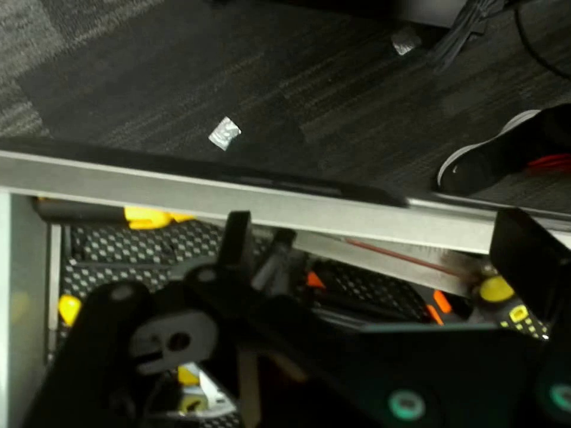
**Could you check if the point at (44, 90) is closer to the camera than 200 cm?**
Yes.

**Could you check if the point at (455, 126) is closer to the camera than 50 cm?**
No.

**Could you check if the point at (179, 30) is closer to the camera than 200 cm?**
Yes.

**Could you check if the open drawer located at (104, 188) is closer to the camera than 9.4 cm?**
No.

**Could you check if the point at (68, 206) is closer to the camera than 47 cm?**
Yes.

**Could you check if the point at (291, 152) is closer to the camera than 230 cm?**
Yes.

